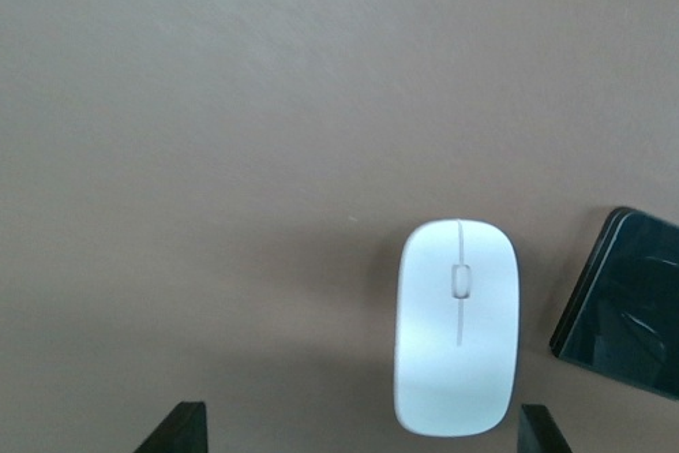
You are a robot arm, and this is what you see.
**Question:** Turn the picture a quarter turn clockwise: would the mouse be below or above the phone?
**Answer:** above

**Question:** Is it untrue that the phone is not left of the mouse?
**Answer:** no

